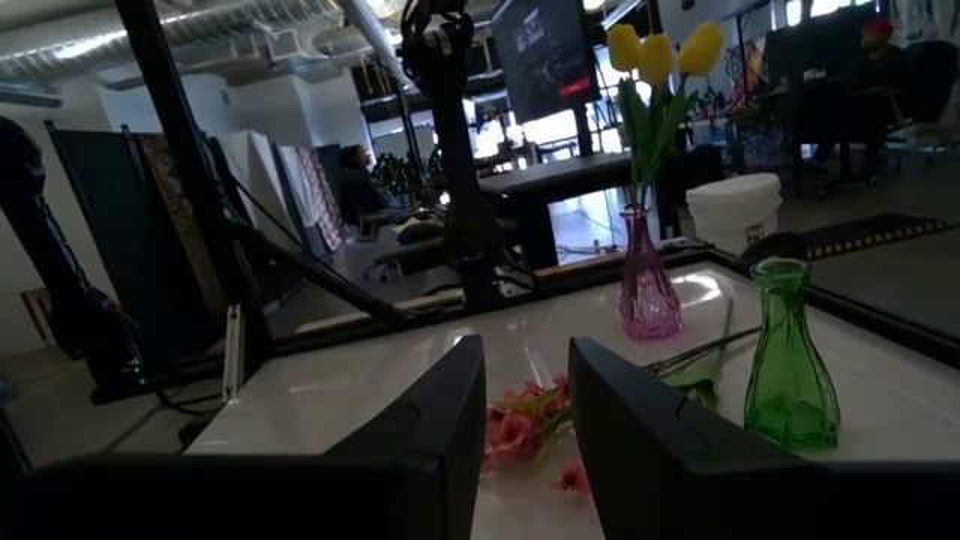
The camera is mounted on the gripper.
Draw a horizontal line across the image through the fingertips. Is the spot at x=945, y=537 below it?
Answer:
Yes.
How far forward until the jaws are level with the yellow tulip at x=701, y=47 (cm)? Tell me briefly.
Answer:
Approximately 39.1 cm.
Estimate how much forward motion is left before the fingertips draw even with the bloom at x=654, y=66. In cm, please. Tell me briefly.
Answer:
40.7 cm or so.
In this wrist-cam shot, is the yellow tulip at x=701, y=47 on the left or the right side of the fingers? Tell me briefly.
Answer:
Going by the photo, right.
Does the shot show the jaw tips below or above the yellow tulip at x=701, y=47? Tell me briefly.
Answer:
The jaw tips appear below the yellow tulip at x=701, y=47 in the shot.
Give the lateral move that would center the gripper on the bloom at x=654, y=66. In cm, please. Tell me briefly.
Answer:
For the bloom at x=654, y=66: 15.4 cm right.
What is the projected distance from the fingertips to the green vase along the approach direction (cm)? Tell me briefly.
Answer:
19.0 cm along the approach axis.
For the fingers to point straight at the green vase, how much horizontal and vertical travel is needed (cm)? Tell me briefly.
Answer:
Move 20.7 cm right and 15.4 cm down.
